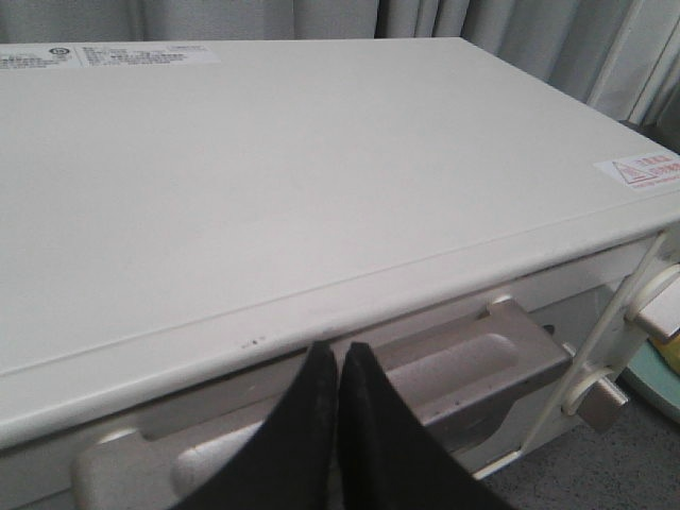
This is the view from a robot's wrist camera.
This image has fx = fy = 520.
Of the spot at pixel (148, 430) and the spot at pixel (147, 101), the one nearer the lens is the spot at pixel (148, 430).
From the lens, the spot at pixel (200, 269) is about 14.2 centimeters away.
The distance from the camera to the spot at pixel (2, 150) is 17.3 centimeters.
Of the spot at pixel (328, 153) and the spot at pixel (540, 379), the more remote from the camera is the spot at pixel (328, 153).
